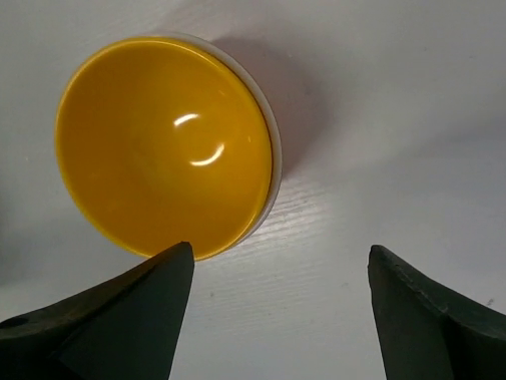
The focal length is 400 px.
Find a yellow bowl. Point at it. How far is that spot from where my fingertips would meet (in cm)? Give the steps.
Where the fingertips would meet: pixel (278, 253), depth ≈ 14.9 cm
Yellow bowl: pixel (167, 141), depth ≈ 23.0 cm
Forward = object depth - fingertip depth = 23.0 - 14.9 = 8.1 cm
Right of the fingertips ≈ -6.7 cm
Down from the fingertips ≈ -5.5 cm
Straight-line distance = sqrt(forward^2 + right^2 + down^2) = sqrt(8.1^2 + (-6.7)^2 + (-5.5)^2) = 11.9 cm
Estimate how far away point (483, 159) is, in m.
0.23
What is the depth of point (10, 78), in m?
0.27
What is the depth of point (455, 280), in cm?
25.2
